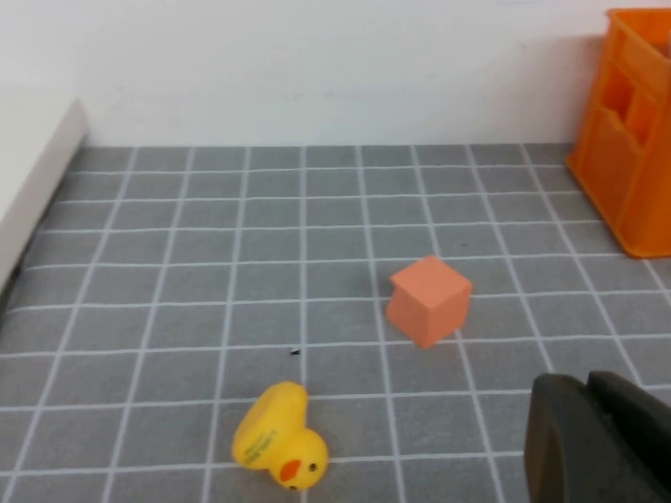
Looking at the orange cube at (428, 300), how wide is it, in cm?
5.6

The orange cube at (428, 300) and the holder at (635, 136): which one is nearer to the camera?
orange cube

